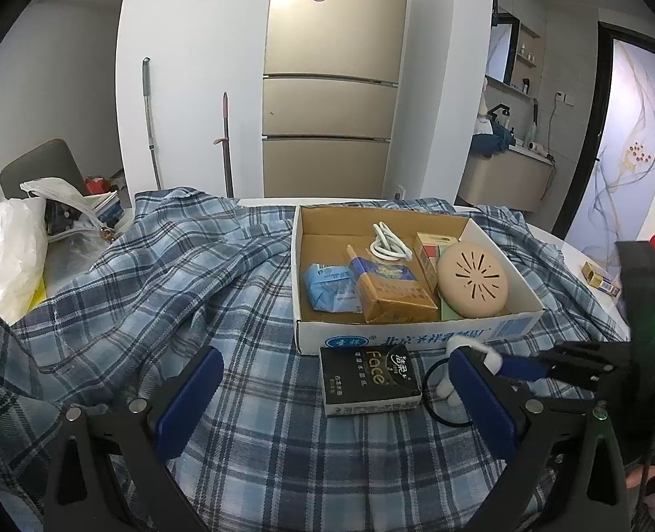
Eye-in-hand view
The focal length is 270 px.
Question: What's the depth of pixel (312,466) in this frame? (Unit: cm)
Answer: 13.5cm.

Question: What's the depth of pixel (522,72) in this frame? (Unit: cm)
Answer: 122.5cm.

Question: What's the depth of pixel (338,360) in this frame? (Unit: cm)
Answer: 17.9cm.

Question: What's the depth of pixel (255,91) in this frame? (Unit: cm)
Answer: 121.6cm.

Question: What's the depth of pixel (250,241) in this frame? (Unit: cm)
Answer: 31.5cm.

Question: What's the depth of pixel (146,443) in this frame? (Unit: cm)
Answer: 4.7cm.

